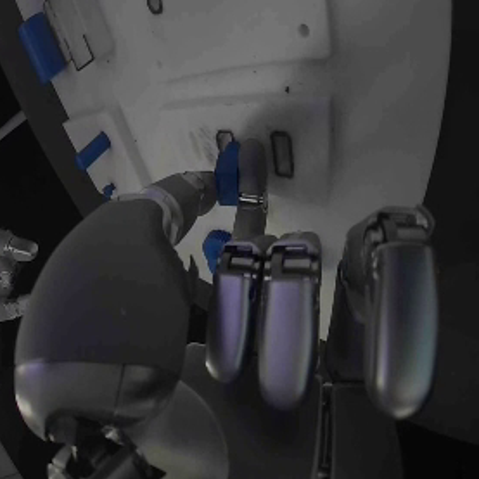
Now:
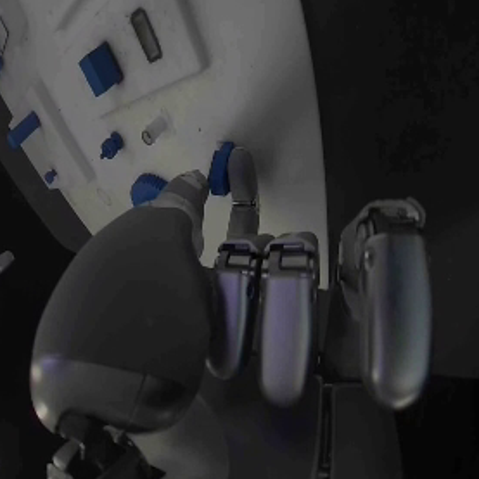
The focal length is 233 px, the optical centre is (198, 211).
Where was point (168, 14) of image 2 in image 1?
[313, 158]
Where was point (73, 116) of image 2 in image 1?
[154, 156]
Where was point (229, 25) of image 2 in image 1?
[359, 183]
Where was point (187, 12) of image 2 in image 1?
[329, 160]
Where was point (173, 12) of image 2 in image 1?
[319, 159]
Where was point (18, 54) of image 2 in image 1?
[91, 68]
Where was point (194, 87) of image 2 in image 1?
[306, 205]
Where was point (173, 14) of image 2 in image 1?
[319, 161]
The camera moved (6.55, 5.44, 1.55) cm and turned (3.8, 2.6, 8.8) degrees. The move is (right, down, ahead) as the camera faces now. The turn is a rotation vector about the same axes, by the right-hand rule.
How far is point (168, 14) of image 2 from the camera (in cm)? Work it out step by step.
Same point in image 1: (313, 158)
Lens distortion: too large to triangulate
Depth ≈ 9.8 cm
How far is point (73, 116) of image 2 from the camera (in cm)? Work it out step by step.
Same point in image 1: (154, 156)
Lens distortion: too large to triangulate
Depth ≈ 20.3 cm
